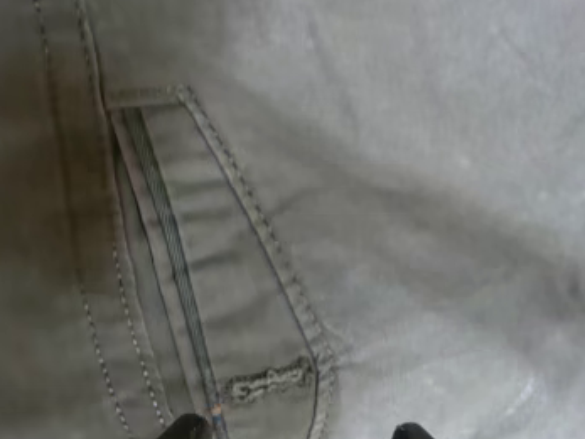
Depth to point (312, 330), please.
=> 179 mm or so.
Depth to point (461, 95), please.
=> 168 mm or so.
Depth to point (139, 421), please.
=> 173 mm or so.
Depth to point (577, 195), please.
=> 189 mm or so.
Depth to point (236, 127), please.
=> 159 mm or so.
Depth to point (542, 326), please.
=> 198 mm or so.
